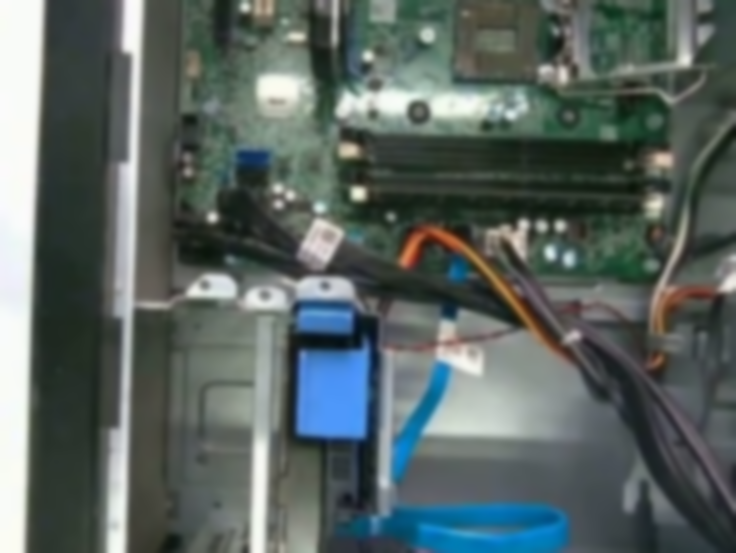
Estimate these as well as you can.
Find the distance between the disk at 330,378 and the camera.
Roughly 20.9 cm.
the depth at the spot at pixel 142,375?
Roughly 29.5 cm.
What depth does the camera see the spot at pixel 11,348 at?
Roughly 35.8 cm.
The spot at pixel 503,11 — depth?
Roughly 36.0 cm.
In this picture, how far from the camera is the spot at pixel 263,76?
Roughly 35.2 cm.
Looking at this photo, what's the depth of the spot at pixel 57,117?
Roughly 19.1 cm.
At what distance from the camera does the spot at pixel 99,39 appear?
Roughly 19.3 cm.
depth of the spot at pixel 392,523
Roughly 20.4 cm.
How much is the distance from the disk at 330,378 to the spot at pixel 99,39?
Roughly 11.7 cm.
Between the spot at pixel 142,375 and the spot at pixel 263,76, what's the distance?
Roughly 16.0 cm.
